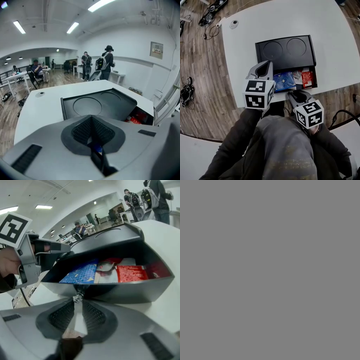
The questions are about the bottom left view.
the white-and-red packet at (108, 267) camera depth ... 13 cm.
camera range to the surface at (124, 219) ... 309 cm.
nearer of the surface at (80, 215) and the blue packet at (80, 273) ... The blue packet at (80, 273).
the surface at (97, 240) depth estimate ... 16 cm.
